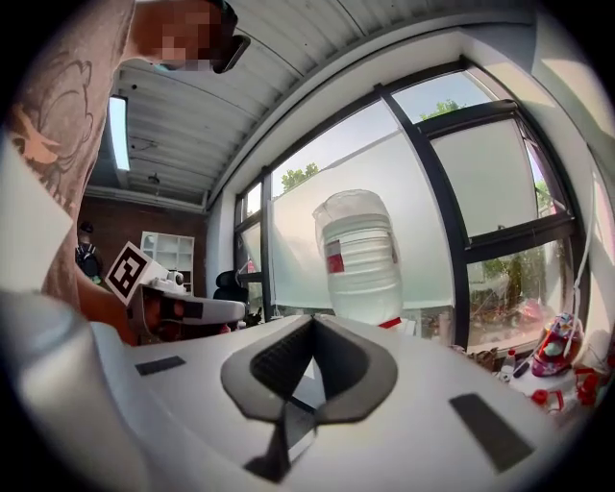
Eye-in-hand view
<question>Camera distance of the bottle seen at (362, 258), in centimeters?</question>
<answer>about 39.7cm</answer>
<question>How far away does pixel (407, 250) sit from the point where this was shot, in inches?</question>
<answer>about 31.4in</answer>
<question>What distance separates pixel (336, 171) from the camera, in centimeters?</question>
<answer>about 118.7cm</answer>
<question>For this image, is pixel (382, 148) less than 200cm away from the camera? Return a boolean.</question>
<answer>true</answer>
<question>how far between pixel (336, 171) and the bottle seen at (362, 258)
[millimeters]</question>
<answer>about 1051mm</answer>
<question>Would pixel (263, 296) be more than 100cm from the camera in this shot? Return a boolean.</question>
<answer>true</answer>
